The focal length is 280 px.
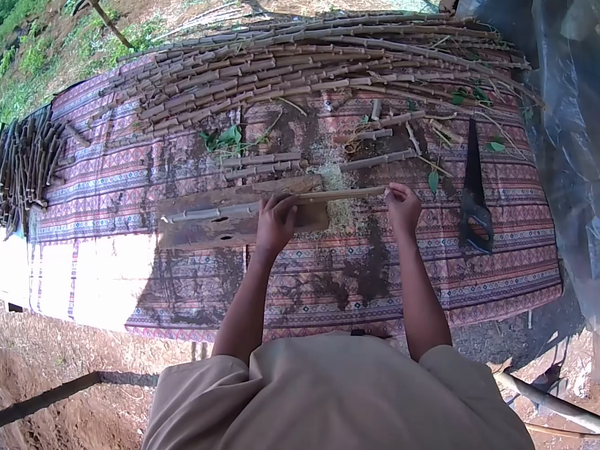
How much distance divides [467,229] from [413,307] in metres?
0.312

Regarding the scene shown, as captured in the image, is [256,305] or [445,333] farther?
[256,305]

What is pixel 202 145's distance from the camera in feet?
2.218

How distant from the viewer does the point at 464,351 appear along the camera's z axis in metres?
1.205

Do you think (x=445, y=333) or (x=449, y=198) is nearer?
(x=445, y=333)

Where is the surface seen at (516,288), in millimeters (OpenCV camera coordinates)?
(585, 177, 580)

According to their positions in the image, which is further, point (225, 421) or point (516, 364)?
point (516, 364)

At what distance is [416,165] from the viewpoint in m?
0.639

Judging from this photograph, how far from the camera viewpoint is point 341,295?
614 mm

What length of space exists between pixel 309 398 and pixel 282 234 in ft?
1.102

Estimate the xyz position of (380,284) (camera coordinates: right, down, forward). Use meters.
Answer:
(0.182, 0.136, 0.613)

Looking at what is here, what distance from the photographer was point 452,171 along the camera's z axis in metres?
0.635

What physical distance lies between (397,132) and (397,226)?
26.9 centimetres

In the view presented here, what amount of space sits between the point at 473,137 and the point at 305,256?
0.562m

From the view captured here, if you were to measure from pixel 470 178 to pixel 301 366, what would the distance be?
0.604 m

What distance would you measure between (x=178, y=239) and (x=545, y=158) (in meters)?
1.304

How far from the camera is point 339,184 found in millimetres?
642

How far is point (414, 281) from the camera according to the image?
18.01 inches

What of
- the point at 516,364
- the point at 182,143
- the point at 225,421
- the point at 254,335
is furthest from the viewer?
the point at 516,364

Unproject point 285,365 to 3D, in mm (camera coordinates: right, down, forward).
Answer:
(-21, 183, 335)

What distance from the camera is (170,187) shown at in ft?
2.207

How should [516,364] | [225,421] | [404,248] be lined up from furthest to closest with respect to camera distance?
1. [516,364]
2. [404,248]
3. [225,421]

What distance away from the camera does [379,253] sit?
2.039ft
